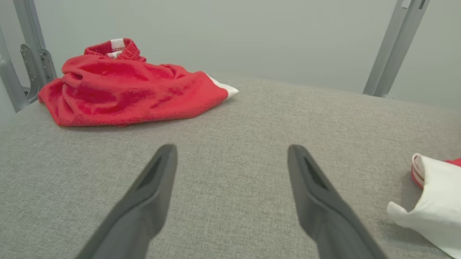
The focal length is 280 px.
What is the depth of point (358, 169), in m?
0.272
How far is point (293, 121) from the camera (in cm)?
33.3
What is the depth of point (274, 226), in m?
0.214
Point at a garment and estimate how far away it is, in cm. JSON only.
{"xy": [114, 90], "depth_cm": 28.7}
